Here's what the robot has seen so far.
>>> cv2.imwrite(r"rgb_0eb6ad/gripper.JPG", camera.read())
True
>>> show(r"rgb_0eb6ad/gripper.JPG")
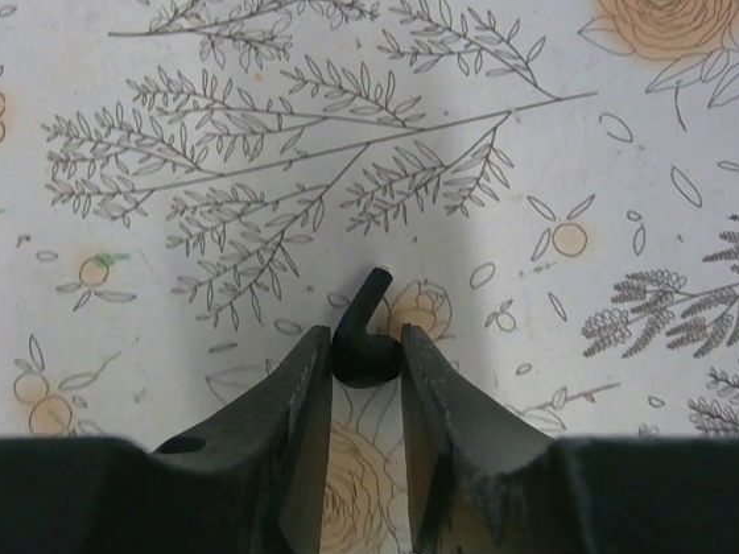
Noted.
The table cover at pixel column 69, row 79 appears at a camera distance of 163 mm.
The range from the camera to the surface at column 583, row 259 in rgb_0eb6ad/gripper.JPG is 154 mm.
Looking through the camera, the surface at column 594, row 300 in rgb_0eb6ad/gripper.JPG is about 154 mm away.
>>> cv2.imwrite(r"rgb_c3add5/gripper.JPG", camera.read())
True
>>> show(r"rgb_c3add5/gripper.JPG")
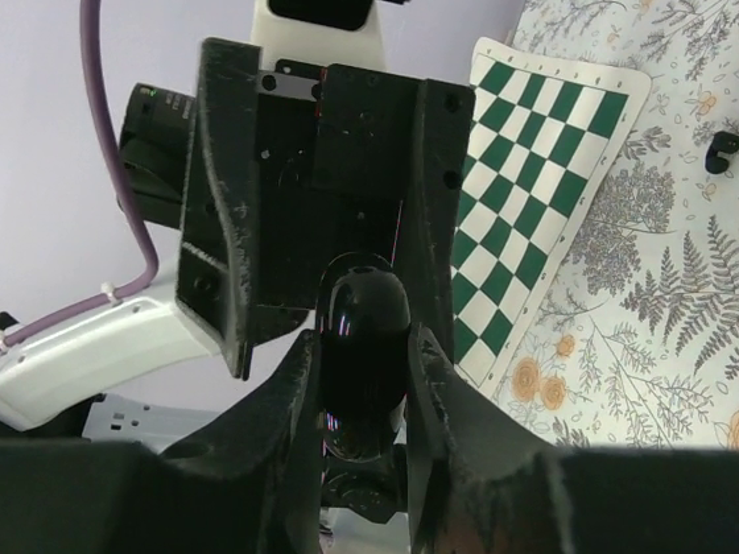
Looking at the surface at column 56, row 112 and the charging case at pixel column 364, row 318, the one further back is the surface at column 56, row 112.
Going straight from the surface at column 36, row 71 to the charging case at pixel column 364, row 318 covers 676 mm.
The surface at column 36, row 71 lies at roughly 641 mm from the camera.
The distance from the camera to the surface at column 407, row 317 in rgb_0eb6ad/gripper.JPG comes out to 155 mm.
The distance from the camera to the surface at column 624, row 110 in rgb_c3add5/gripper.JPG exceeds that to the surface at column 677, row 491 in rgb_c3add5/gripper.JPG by 433 mm.
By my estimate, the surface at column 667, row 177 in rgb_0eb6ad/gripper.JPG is 155 mm from the camera.
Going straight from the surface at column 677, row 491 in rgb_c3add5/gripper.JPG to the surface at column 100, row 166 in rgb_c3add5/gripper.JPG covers 748 mm.
